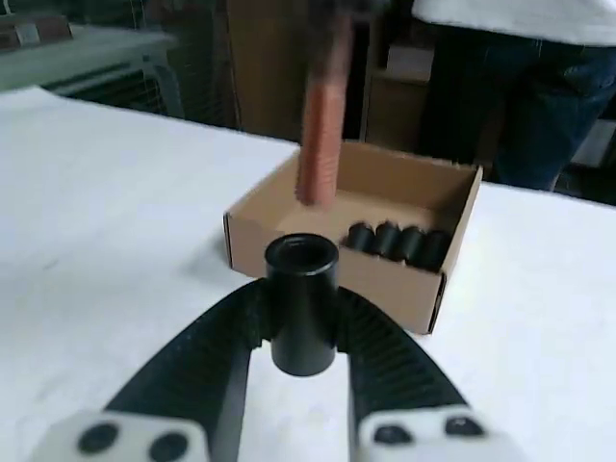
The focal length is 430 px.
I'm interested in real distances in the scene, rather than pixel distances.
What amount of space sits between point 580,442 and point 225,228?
0.252 meters

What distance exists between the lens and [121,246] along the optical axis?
0.351 meters

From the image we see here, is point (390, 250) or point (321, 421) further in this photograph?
point (390, 250)

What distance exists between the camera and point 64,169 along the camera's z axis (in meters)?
0.455

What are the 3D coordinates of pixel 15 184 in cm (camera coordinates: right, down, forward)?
(-30.1, -4.7, 43.7)

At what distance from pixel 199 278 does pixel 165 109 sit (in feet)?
3.226

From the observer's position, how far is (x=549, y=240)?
1.249 feet

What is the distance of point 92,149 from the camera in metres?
0.495

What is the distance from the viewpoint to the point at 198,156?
493mm

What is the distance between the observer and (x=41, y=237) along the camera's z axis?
0.360 metres

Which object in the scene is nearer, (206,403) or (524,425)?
(206,403)

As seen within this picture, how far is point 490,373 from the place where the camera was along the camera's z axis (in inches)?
10.41

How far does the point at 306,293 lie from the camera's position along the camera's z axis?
118 millimetres

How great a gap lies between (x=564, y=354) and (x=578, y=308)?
0.171 feet

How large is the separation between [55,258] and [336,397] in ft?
0.796

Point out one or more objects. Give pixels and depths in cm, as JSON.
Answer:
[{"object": "upright black sleeve", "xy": [300, 299], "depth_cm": 11.9}]

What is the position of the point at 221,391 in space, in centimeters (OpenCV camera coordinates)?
(-1.9, 3.3, 8.9)

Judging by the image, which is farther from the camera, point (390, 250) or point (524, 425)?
point (390, 250)
